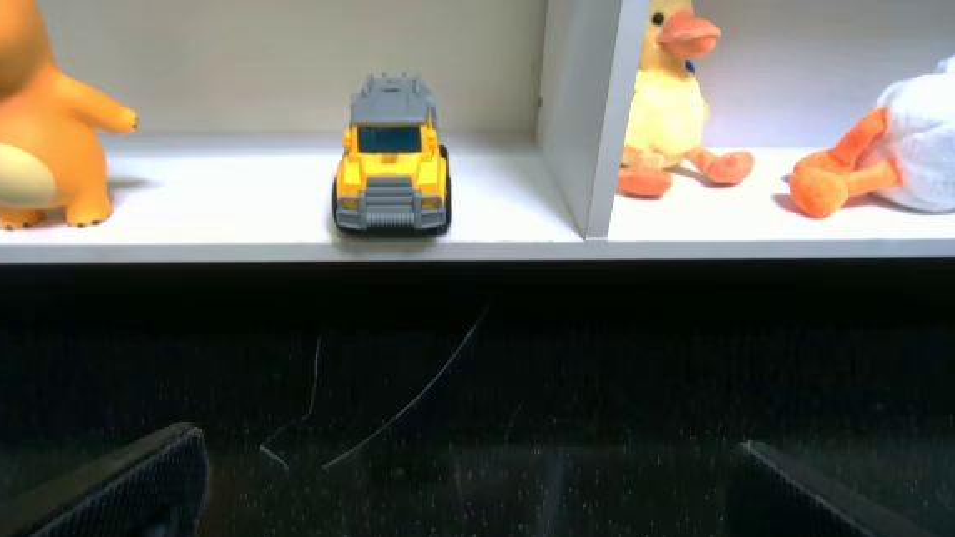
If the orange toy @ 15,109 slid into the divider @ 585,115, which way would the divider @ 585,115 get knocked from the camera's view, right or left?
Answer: Right.
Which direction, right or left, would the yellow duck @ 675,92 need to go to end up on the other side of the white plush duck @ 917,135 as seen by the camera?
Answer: Right.
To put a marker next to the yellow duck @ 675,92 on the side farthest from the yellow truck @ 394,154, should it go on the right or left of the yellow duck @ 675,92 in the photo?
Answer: Right.
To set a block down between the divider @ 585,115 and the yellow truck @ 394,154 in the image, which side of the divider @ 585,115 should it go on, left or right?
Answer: Left.
